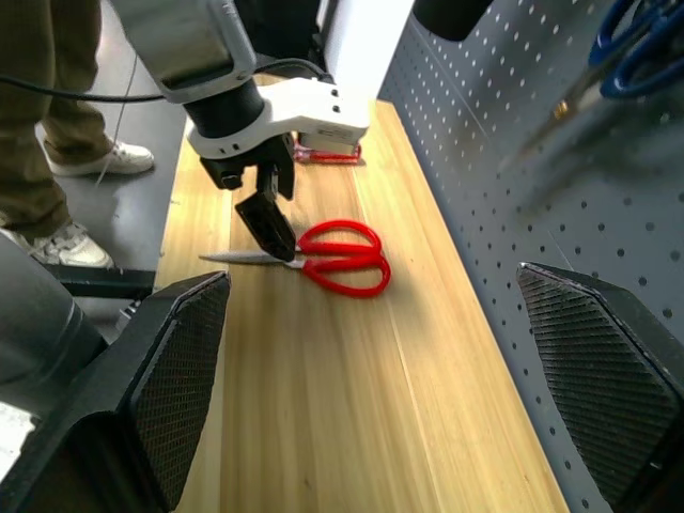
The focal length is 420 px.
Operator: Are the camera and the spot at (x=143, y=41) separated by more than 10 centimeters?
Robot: yes
